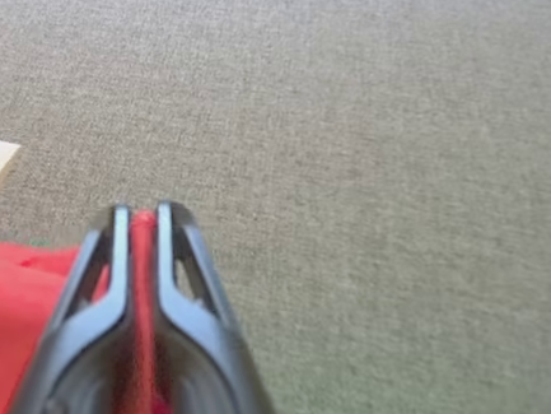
[request] Which object has the greater depth, the spot at pixel (327, 57) or the spot at pixel (82, 172)? Tell me briefly.
[reply] The spot at pixel (327, 57) sits farther back.
[request] Is the distance from the camera to the spot at pixel (365, 35) greater than the distance to the spot at pixel (222, 405)? Write 1 for yes and 0 for no.
[reply] 1
[request] So how far is the spot at pixel (222, 405) from the spot at pixel (327, 57)? Tell me briefly.
[reply] Roughly 158mm.
